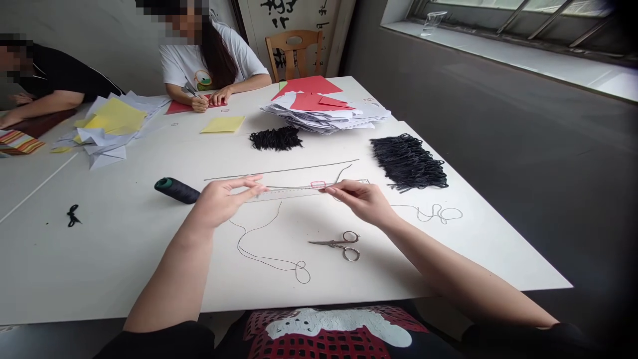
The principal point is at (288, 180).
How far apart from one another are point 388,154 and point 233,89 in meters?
0.884

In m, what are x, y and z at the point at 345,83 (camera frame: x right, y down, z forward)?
(0.301, -0.687, 0.838)

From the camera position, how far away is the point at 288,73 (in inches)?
50.71

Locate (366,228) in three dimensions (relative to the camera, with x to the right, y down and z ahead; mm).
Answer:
(166, 135, 336)

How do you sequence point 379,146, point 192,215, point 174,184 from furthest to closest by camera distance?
1. point 379,146
2. point 174,184
3. point 192,215

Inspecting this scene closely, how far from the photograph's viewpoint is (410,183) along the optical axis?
0.400m

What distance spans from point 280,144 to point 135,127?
0.707 meters

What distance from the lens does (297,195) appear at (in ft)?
1.305

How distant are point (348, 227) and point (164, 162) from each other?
63.1 centimetres

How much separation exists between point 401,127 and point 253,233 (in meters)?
0.644

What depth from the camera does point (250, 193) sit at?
245 mm

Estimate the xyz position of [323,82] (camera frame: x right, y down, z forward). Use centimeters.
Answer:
(18.9, -71.1, 86.2)

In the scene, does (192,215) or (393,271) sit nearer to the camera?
(192,215)

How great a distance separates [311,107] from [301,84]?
17.72 inches

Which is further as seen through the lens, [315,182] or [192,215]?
[315,182]

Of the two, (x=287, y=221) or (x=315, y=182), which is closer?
(x=287, y=221)

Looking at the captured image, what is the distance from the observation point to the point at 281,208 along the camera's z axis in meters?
0.386

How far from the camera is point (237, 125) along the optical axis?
25.88 inches

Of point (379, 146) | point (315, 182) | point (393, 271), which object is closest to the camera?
point (393, 271)

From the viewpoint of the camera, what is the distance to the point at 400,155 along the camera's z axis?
43.6 cm

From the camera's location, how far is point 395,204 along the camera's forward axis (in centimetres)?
37.0

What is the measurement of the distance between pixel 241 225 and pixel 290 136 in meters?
0.375

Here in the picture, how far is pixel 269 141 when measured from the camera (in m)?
0.527
